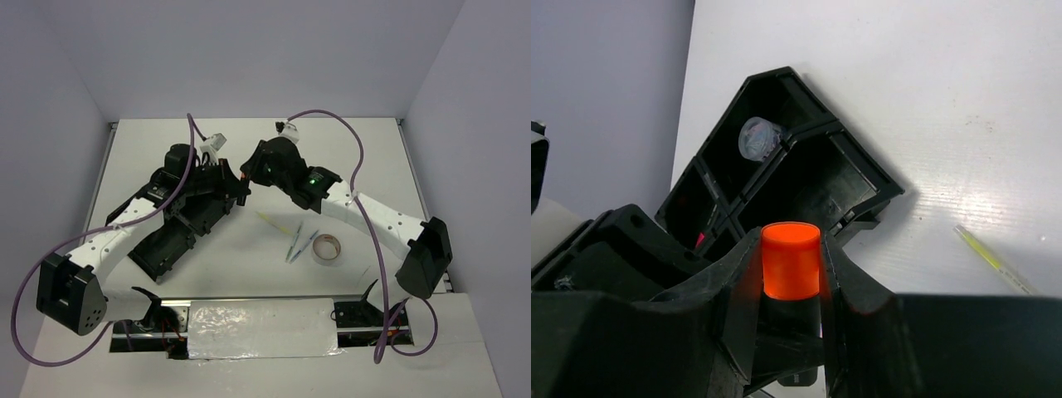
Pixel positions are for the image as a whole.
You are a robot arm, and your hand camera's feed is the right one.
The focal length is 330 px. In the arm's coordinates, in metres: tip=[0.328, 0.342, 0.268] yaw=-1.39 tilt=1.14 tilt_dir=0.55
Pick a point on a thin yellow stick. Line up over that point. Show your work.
Thin yellow stick: pixel (991, 259)
Going straight down, the gripper lands at: (790, 238)
Gap right in the image ≈ 0.041 m
Gap up in the image ≈ -0.018 m
Image right, in the arm's axes = (cos(yaw), sin(yaw)) = (cos(-1.39), sin(-1.39)) = (0.180, -0.984)
Image up, in the arm's axes = (-sin(yaw), cos(yaw)) = (0.984, 0.180)
Move = gap right × image right + gap up × image up = 0.041 × (0.180, -0.984) + (-0.018) × (0.984, 0.180) = (-0.010, -0.044) m
Goal = tip + move = (0.328, 0.342) + (-0.010, -0.044) = (0.318, 0.298) m
Length of the move = √((-0.010)² + (-0.044)²) = 0.045 m
Lined up before moving (within 0.02 m)? 0.045 ≥ 0.02, so no
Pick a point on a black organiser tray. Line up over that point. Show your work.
Black organiser tray: pixel (780, 74)
Going straight down, the gripper lands at: (790, 238)
Gap right in the image ≈ -0.183 m
Gap up in the image ≈ 0.221 m
Image right, in the arm's axes = (cos(yaw), sin(yaw)) = (cos(-1.39), sin(-1.39)) = (0.180, -0.984)
Image up, in the arm's axes = (-sin(yaw), cos(yaw)) = (0.984, 0.180)
Move = gap right × image right + gap up × image up = -0.183 × (0.180, -0.984) + 0.221 × (0.984, 0.180) = (0.185, 0.220) m
Goal = tip + move = (0.328, 0.342) + (0.185, 0.220) = (0.513, 0.562) m
Length of the move = √(0.185² + 0.220²) = 0.287 m
Lined up before moving (within 0.02 m)? 0.287 ≥ 0.02, so no
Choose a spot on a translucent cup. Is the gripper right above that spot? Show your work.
Translucent cup: pixel (756, 136)
Going straight down, the gripper lands at: (790, 238)
Gap right in the image ≈ -0.221 m
Gap up in the image ≈ 0.142 m
Image right, in the arm's axes = (cos(yaw), sin(yaw)) = (cos(-1.39), sin(-1.39)) = (0.180, -0.984)
Image up, in the arm's axes = (-sin(yaw), cos(yaw)) = (0.984, 0.180)
Move = gap right × image right + gap up × image up = -0.221 × (0.180, -0.984) + 0.142 × (0.984, 0.180) = (0.100, 0.243) m
Goal = tip + move = (0.328, 0.342) + (0.100, 0.243) = (0.428, 0.585) m
Length of the move = √(0.100² + 0.243²) = 0.263 m
Lined up (within 0.02 m)? 0.263 ≥ 0.02, so no
